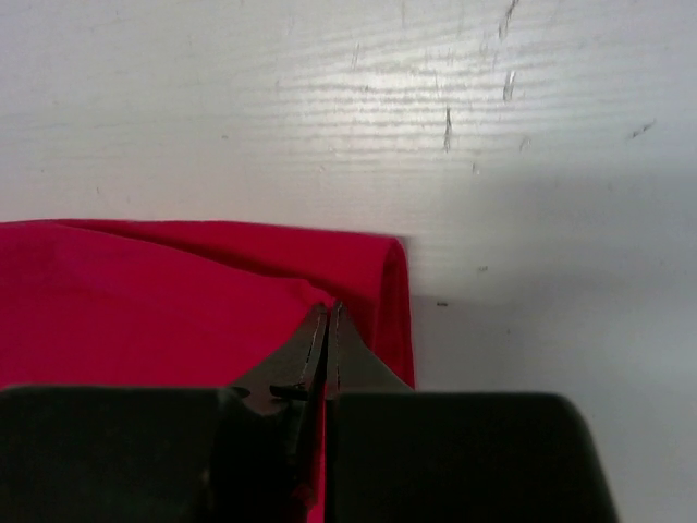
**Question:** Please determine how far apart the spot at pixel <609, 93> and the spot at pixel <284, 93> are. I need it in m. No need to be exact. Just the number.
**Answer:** 0.12

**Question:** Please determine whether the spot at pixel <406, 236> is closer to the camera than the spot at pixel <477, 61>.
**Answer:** no

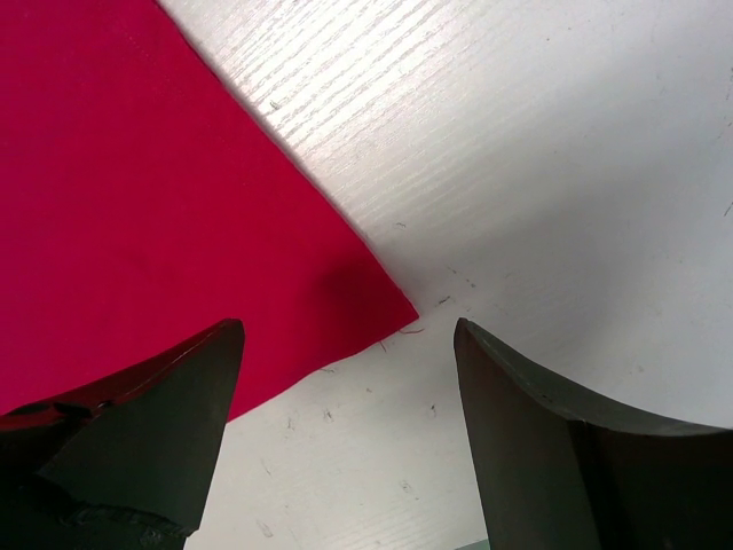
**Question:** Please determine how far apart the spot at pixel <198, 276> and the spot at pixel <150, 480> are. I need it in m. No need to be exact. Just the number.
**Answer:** 0.13

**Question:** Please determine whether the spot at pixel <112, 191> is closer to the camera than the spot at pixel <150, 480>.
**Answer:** no

